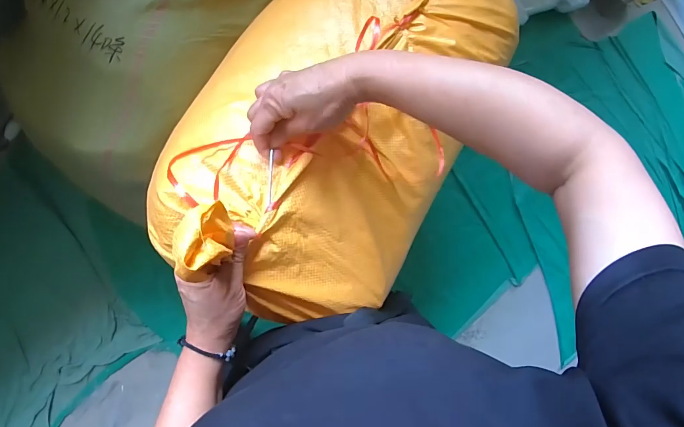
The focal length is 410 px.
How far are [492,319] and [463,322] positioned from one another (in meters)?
0.12

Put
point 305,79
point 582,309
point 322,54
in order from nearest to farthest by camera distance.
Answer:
point 582,309 → point 305,79 → point 322,54

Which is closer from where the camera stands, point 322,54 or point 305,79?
point 305,79

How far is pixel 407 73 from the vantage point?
1.015 ft

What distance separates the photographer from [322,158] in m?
0.42

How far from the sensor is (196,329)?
334 millimetres

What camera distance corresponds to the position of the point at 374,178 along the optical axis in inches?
18.11

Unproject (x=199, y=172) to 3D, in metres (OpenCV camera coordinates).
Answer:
(-0.144, -0.045, 0.394)

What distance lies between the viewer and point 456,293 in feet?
4.59

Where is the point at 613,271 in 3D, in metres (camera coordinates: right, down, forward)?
(0.165, 0.025, 0.201)

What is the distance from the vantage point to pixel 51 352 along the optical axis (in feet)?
3.63

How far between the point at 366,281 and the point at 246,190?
174 millimetres

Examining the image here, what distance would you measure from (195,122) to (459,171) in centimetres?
112.7

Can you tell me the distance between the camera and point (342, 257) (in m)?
0.44

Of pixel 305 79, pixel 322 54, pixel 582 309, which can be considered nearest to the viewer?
pixel 582 309

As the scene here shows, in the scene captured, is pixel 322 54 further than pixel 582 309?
Yes

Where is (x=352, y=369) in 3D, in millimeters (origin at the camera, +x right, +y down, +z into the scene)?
(8, 92, 228)

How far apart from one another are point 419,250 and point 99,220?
1090 millimetres

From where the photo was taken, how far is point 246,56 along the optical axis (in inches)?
18.44

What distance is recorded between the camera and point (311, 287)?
42.1 cm

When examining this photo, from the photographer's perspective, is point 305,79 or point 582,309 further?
point 305,79

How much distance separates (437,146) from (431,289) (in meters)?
0.98

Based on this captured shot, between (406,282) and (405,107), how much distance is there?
110.5 centimetres
